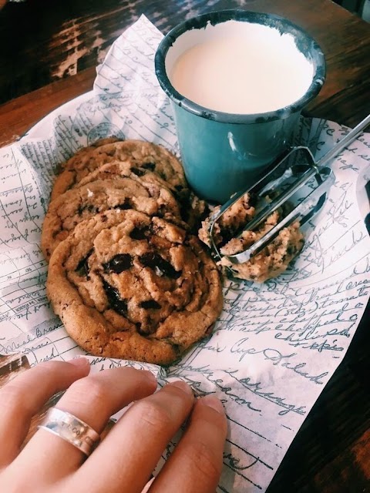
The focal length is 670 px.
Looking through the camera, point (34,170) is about 13.0 inches away.
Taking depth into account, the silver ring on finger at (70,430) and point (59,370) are 1.2 inches apart.
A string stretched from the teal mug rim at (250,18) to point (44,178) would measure 5.0 inches.
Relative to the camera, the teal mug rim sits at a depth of 12.8 inches.
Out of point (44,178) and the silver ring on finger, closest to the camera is the silver ring on finger.
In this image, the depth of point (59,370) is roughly 9.8 inches.
